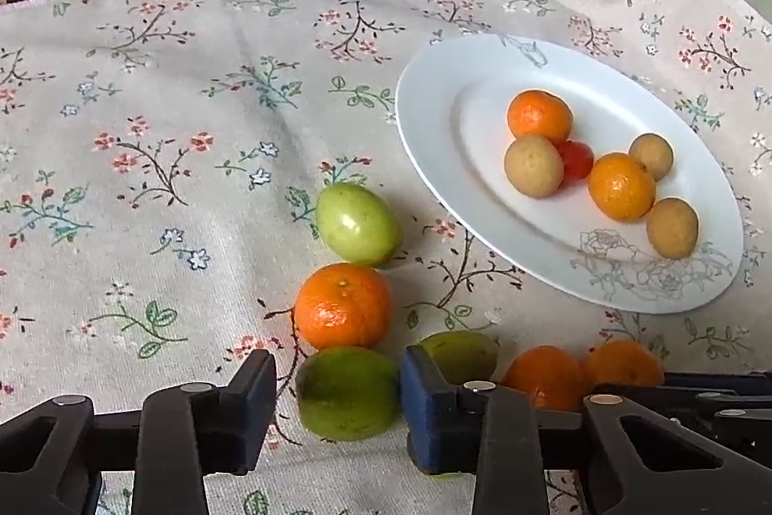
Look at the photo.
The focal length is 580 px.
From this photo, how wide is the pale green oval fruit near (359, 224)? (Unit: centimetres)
3.6
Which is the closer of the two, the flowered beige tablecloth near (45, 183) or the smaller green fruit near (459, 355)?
smaller green fruit
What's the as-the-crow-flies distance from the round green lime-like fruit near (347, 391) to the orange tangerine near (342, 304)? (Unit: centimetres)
3.2
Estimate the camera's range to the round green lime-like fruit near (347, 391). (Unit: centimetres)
16.5
